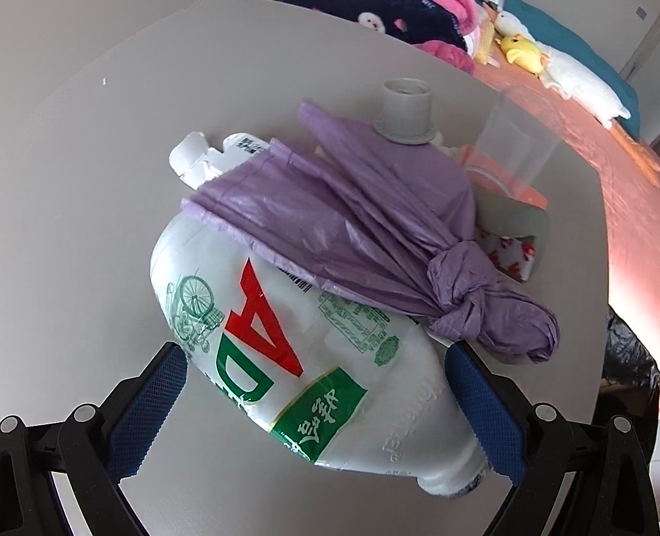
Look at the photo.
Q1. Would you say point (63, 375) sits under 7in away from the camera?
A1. yes

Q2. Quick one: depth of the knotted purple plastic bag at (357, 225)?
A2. Estimated at 4.2in.

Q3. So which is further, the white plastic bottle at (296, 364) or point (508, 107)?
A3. Looks like point (508, 107).

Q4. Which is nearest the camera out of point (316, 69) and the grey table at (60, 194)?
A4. Going with the grey table at (60, 194).

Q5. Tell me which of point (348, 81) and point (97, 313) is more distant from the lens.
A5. Point (348, 81) is farther.

